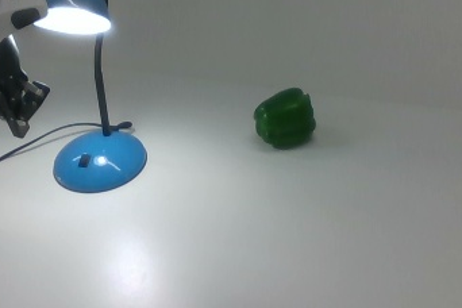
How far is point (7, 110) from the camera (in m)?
1.000
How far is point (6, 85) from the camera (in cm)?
97.0
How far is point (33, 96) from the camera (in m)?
0.974
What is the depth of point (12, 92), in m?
0.976
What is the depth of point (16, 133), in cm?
104.8
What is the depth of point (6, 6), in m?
0.889
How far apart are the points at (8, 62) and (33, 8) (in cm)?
7.7
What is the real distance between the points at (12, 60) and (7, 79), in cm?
2.7
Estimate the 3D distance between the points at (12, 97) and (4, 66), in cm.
6.0
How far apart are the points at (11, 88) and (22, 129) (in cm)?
8.9
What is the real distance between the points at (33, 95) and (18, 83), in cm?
2.5
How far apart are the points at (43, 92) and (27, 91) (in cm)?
1.9
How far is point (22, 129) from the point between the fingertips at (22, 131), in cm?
2.1
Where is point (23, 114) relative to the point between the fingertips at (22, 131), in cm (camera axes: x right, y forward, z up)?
1.3, -6.1, 2.3
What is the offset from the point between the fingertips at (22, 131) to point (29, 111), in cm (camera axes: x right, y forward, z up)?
2.1, -7.1, 2.6
